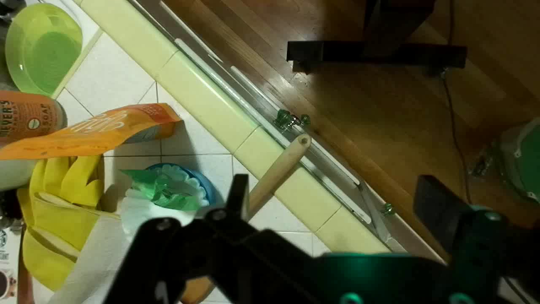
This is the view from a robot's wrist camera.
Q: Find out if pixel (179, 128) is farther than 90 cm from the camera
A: No.
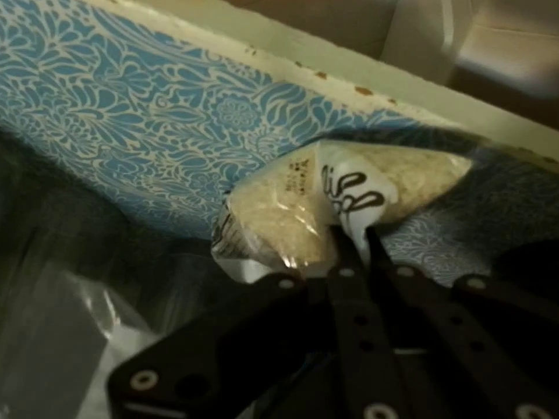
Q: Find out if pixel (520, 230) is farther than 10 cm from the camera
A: Yes.
